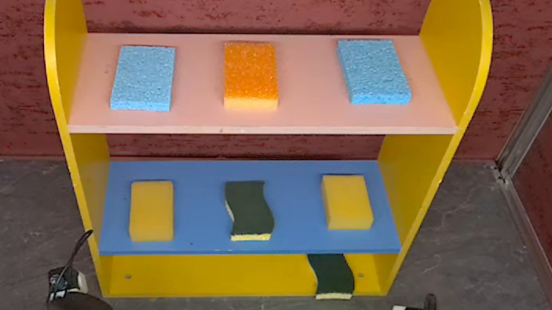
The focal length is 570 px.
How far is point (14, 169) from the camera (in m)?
1.238
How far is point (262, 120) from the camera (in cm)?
72.1
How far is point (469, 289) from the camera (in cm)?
104.0
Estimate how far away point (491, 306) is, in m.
1.028
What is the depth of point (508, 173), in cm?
127.0
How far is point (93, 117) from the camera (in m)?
0.725
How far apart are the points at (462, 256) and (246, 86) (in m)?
0.618
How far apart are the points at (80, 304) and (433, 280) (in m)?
0.699
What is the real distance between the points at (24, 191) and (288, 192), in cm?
57.3
